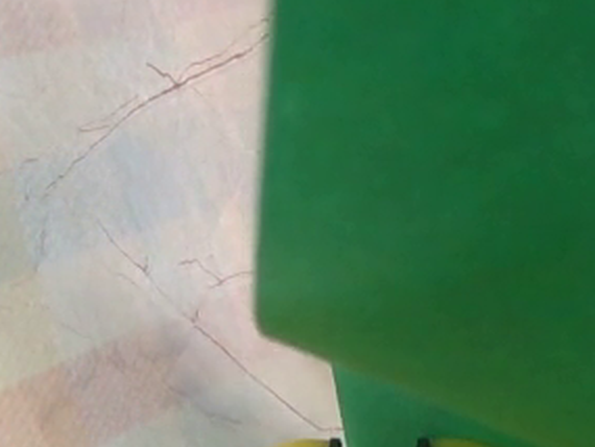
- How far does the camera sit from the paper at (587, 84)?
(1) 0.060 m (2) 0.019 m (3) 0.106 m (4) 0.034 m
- (1) 0.060 m
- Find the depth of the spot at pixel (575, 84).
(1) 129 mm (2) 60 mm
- (2) 60 mm
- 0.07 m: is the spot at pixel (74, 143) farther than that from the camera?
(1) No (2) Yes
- (2) Yes
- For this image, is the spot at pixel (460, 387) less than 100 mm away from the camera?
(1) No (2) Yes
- (2) Yes
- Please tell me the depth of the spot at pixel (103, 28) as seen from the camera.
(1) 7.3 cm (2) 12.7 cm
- (2) 12.7 cm
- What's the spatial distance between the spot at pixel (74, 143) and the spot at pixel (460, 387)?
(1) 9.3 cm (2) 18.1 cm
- (1) 9.3 cm
